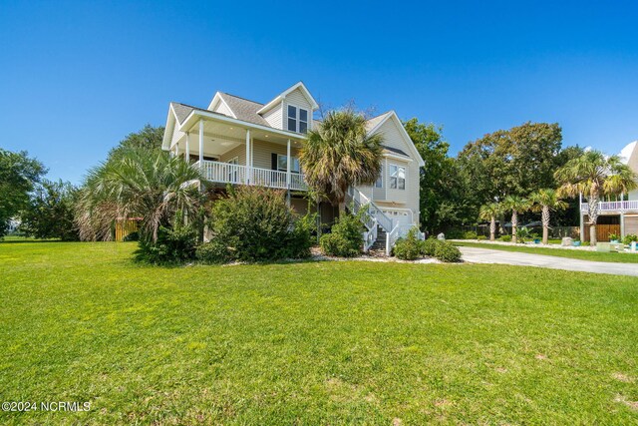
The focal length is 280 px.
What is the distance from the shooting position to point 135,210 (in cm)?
953

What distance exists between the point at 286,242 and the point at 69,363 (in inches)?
324

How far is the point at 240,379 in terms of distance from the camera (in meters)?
2.88

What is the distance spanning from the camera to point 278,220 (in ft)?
35.6

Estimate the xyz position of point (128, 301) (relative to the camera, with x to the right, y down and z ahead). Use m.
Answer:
(-3.72, 1.73, 5.48)

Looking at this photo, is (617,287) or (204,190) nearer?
(617,287)

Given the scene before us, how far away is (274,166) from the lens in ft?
58.4

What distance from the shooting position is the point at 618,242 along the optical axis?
22.1 metres

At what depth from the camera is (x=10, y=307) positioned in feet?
16.7

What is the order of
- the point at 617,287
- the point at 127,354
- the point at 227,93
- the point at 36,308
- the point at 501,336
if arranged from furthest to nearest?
the point at 227,93 > the point at 617,287 > the point at 36,308 > the point at 501,336 > the point at 127,354

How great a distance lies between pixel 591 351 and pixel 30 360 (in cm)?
677

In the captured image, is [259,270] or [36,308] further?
[259,270]

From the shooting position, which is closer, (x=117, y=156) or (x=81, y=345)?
(x=81, y=345)

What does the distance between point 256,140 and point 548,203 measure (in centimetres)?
2365

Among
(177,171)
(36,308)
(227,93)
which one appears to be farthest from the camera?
(227,93)

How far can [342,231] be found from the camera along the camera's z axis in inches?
486

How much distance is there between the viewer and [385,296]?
6.01 m

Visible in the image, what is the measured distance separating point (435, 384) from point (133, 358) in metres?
3.37

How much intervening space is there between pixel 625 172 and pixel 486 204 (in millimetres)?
12792

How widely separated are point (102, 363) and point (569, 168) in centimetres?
3073

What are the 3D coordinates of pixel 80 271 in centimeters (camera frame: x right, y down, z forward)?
(-715, 176, 842)

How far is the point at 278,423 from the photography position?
2299 mm

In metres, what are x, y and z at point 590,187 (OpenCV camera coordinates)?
(20.50, -1.96, 21.23)
